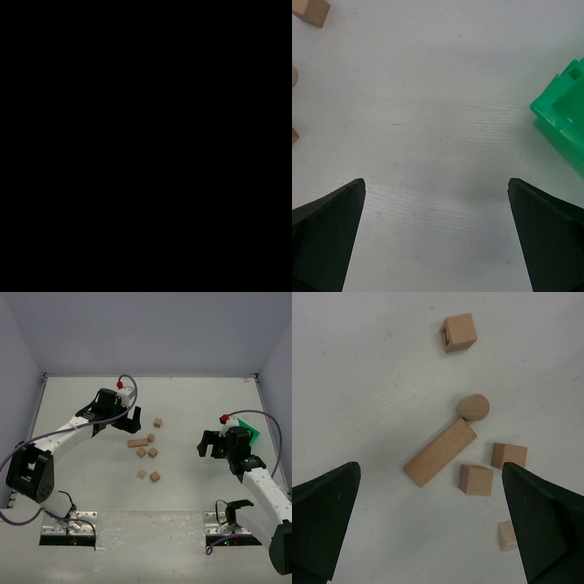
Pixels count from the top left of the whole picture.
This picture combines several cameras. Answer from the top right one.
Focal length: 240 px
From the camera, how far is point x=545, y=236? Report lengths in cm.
Approximately 9.7 centimetres
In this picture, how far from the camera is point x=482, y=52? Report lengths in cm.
Approximately 24.6 centimetres
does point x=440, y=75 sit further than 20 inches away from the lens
Nope
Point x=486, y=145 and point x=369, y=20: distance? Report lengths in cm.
Approximately 19.9 centimetres
